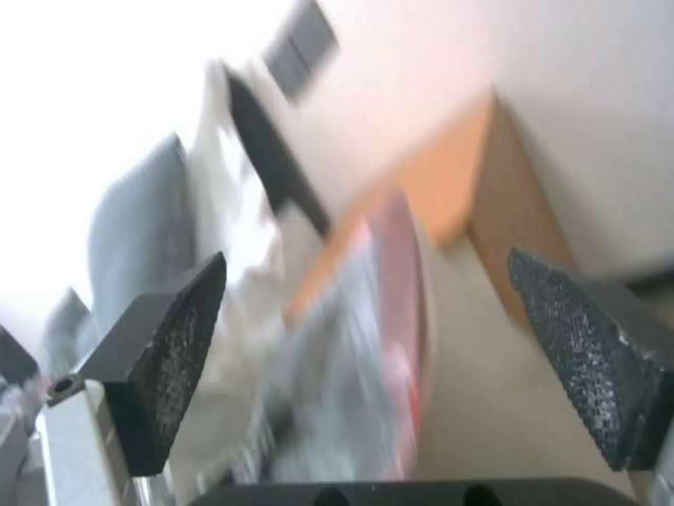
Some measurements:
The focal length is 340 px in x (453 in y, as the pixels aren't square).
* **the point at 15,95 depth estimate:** 122 centimeters
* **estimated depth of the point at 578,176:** 64 centimeters
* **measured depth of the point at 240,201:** 81 centimeters
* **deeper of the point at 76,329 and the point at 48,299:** the point at 48,299
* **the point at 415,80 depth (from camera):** 68 centimeters
